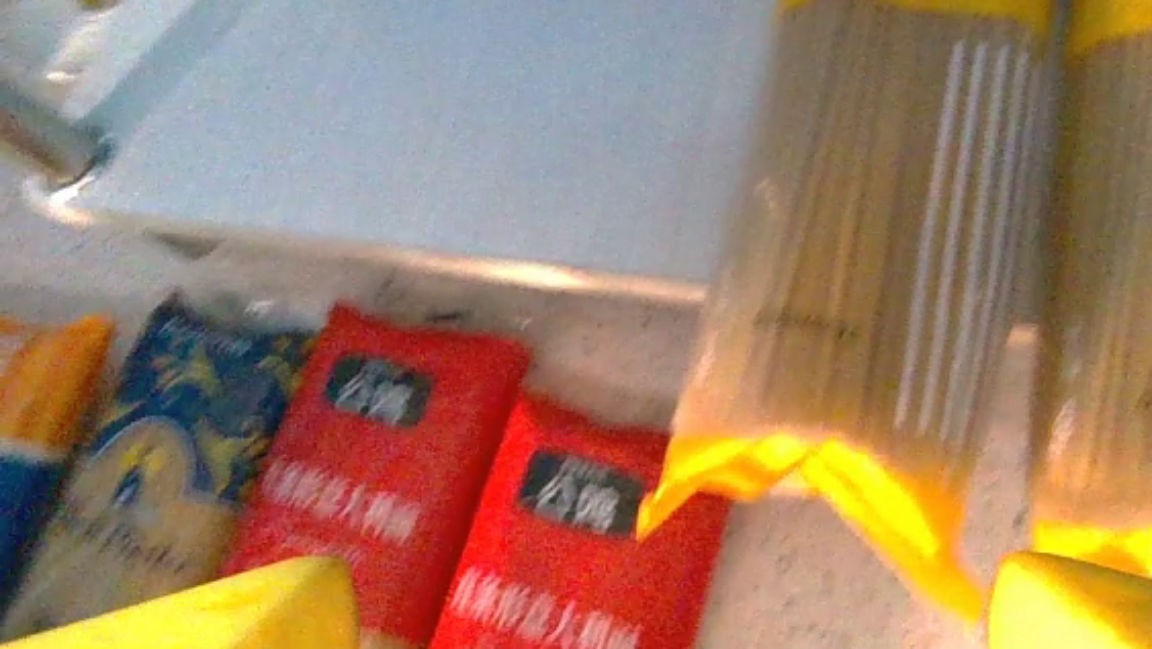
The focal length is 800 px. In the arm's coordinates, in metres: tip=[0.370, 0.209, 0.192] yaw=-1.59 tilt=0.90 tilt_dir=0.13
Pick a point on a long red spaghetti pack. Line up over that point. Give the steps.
Long red spaghetti pack: at (561, 647)
Going straight down, the gripper lands at: (771, 635)
Gap right in the image ≈ -0.060 m
Gap up in the image ≈ -0.003 m
Image right, in the arm's axes = (cos(yaw), sin(yaw)) = (cos(-1.59), sin(-1.59)) = (-0.019, -1.000)
Image up, in the arm's axes = (-sin(yaw), cos(yaw)) = (1.000, -0.019)
Move = gap right × image right + gap up × image up = -0.060 × (-0.019, -1.000) + (-0.003) × (1.000, -0.019) = (-0.002, 0.060) m
Target = tip + move = (0.370, 0.209) + (-0.002, 0.060) = (0.368, 0.269) m
Distance to move = √((-0.002)² + 0.060²) = 0.060 m
Lined up before the move (within 0.02 m)? 0.060 ≥ 0.02, so no
